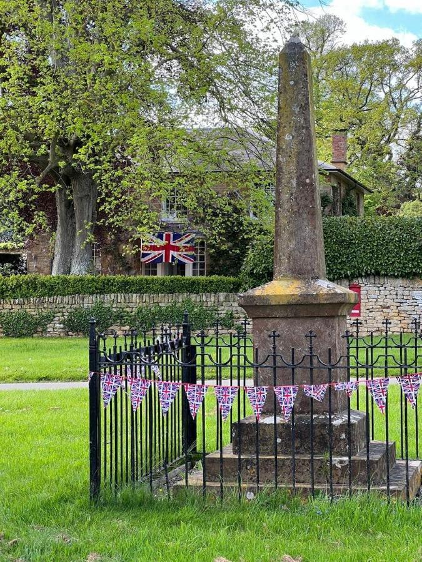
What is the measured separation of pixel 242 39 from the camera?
19719mm

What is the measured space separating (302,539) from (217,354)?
2.20 meters

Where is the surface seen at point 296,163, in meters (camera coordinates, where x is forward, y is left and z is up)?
(5.88, -0.77, 1.05)

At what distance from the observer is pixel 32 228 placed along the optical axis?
23.1m

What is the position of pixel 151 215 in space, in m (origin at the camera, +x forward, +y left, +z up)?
(20.81, 1.88, 2.09)

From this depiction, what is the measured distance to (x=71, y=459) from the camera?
686 cm

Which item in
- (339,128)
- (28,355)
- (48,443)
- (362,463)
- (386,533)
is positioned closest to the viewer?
(386,533)

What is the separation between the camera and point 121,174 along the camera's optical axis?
63.9ft

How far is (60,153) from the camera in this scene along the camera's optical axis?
851 inches

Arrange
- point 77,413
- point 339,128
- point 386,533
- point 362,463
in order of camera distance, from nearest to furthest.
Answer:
point 386,533
point 362,463
point 77,413
point 339,128

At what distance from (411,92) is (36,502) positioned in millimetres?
39777

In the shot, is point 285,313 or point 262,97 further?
point 262,97

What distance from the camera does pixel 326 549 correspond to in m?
4.09

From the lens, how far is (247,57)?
19.7 m

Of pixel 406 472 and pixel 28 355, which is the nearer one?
pixel 406 472

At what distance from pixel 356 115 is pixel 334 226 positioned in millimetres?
20274

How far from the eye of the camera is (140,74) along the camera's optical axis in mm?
18938

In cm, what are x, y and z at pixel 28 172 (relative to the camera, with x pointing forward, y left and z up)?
(2634, 731, 434)

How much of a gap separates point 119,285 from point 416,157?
23377mm

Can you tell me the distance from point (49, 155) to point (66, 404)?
14377 mm

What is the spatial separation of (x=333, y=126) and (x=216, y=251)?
13.4 meters

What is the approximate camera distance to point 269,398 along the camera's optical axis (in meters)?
5.71

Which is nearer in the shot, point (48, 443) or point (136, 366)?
point (136, 366)
